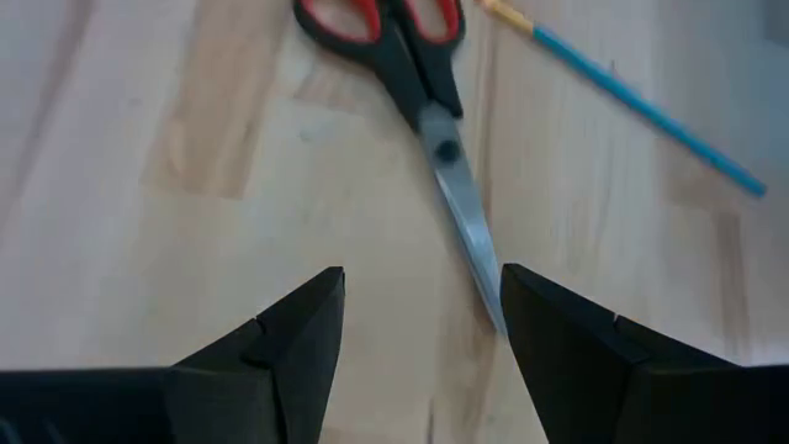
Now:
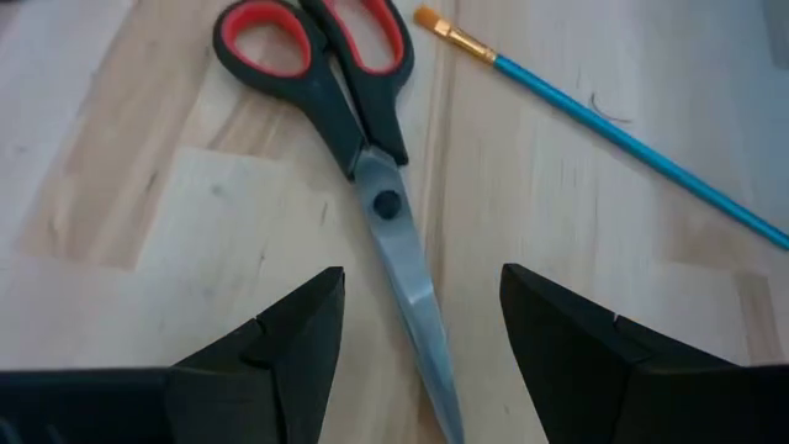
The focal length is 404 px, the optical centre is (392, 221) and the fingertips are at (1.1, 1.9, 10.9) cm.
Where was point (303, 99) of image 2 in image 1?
[372, 61]
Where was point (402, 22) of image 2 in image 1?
out of view
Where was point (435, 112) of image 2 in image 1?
[483, 74]
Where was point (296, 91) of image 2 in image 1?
[366, 54]
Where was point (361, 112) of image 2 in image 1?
[422, 72]
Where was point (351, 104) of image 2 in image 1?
[413, 64]
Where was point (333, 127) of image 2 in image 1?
[398, 85]
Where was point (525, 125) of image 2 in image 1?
[556, 88]
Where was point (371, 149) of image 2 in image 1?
[432, 105]
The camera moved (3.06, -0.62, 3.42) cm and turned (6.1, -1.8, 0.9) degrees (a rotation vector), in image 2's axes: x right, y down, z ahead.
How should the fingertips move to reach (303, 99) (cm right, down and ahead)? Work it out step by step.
Same point in image 1: (372, 61)
Lens distortion: small
With the camera's turn undone = (372, 61) rotated by (-6.1, 1.8, -0.9) degrees = (383, 109)
Shift in x = 383 - 303 = 80 px
Pixels from centre = 383 - 392 = -9 px
Depth = (focal length * move right - pixels from centre * move ahead) / shift = (404 * 3.06 - (-9) * 3.42) / 80 = (1236.24 - (-30.78)) / 80 = 1267.02 / 80 = 15.8 cm
Right of the camera = (x - centre x) * depth / focal length = (303 - 392) * 15.8 / 404 = -3.5 cm
Down from the camera = (y - centre y) * depth / focal length = (99 - 221) * 15.8 / 404 = -4.8 cm
From the fingertips = (right, down, depth) - fingertips = (-3.5, -4.8, 15.8) - (1.1, 1.9, 10.9) = (-4.6, -6.7, 4.9) cm
Between the fingers? no
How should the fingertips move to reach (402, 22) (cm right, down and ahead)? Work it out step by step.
Same point in image 1: out of view, so can't triangulate
Depth ≈ 17.1 cm
Right of the camera = (x - centre x) * depth / focal length = (402 - 392) * 17.1 / 404 = 0.4 cm
Down from the camera = (y - centre y) * depth / focal length = (22 - 221) * 17.1 / 404 = -8.4 cm
From the fingertips = (right, down, depth) - fingertips = (0.4, -8.4, 17.1) - (1.1, 1.9, 10.9) = (-0.7, -10.3, 6.2) cm
Between the fingers? no
